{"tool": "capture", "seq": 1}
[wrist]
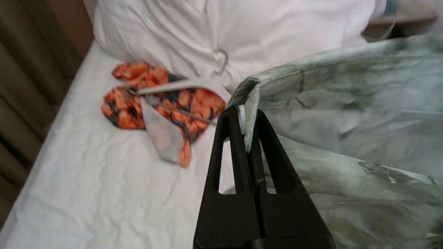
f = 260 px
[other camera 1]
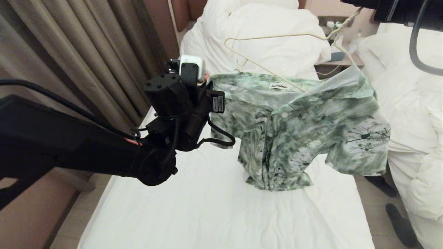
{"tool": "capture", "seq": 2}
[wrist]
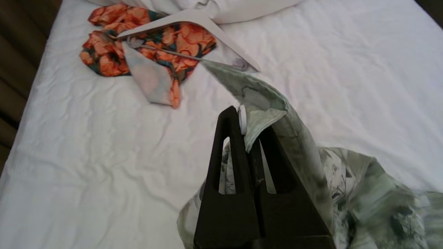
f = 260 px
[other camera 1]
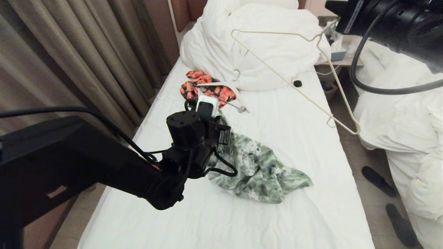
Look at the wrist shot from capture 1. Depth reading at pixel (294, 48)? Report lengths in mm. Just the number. 804
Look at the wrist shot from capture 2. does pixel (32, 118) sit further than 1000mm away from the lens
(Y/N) N.
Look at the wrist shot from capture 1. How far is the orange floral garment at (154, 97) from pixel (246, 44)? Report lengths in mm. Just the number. 339
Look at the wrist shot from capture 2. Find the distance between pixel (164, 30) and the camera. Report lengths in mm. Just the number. 759
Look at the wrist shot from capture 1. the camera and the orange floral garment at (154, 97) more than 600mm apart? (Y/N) Y.
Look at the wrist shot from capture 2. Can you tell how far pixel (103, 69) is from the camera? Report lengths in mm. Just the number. 722
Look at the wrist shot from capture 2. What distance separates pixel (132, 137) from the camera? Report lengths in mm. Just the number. 620
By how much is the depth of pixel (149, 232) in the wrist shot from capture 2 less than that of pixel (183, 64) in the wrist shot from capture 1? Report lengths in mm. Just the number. 363
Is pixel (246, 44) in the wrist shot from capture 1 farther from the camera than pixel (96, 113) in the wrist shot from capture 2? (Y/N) Y.
